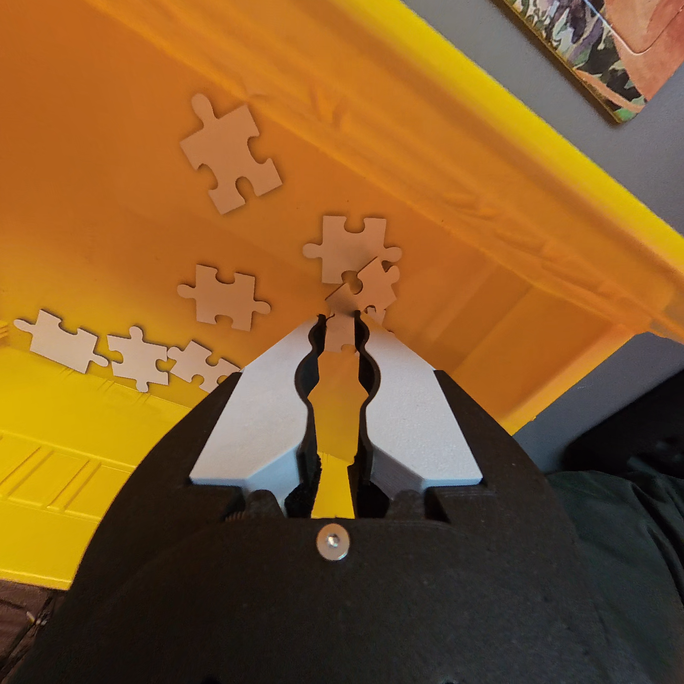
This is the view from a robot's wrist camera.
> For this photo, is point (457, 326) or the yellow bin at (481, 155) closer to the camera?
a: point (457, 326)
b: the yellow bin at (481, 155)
b: the yellow bin at (481, 155)
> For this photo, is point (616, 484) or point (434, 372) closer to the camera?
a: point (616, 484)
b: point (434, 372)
b: point (434, 372)
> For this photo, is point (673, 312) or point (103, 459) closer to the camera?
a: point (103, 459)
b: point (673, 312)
b: point (673, 312)
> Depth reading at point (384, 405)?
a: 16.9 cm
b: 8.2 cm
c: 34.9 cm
b: 8.2 cm
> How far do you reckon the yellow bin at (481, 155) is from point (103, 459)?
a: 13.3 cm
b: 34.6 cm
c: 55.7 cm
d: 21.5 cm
d: 21.5 cm
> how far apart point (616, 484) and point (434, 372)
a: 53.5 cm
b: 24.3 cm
b: 24.3 cm
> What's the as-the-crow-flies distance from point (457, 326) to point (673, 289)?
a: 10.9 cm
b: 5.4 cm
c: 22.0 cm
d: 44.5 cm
a: 10.9 cm
